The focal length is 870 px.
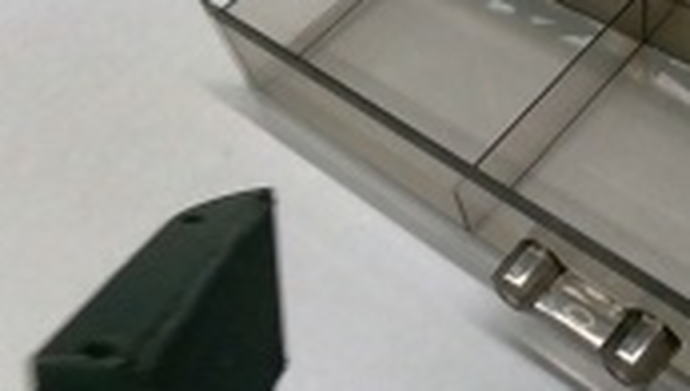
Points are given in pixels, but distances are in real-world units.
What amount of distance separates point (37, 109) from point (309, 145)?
80 millimetres

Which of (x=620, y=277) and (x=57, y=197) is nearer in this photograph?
(x=620, y=277)

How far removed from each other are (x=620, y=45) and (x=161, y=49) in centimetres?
12.4

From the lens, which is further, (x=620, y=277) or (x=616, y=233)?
(x=616, y=233)

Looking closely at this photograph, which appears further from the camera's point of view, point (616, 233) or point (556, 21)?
point (556, 21)

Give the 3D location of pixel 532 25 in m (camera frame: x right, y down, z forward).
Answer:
(0.049, -0.044, 0.219)

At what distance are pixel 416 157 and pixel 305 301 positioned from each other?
4.0cm

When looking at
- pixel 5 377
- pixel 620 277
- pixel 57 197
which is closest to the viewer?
pixel 620 277

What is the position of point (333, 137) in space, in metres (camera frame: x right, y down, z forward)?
(-0.002, -0.014, 0.210)

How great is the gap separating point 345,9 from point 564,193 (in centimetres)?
8.7

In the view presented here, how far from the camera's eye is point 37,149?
23.7 cm

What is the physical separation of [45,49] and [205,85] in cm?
5.5

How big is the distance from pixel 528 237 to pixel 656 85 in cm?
6.4

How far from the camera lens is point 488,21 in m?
0.223

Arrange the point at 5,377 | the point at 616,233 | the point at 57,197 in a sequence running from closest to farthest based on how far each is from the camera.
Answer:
the point at 616,233 < the point at 5,377 < the point at 57,197

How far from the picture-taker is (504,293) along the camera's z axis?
15.9 centimetres

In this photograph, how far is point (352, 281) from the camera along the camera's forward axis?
188 millimetres

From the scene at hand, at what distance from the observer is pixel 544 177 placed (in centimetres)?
19.0

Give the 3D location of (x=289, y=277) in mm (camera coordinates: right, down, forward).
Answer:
(-11, 18, 193)

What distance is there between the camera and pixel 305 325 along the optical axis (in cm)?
18.5

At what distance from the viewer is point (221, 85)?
0.234 m

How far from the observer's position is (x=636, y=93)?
0.197 metres

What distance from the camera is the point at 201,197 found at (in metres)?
0.214
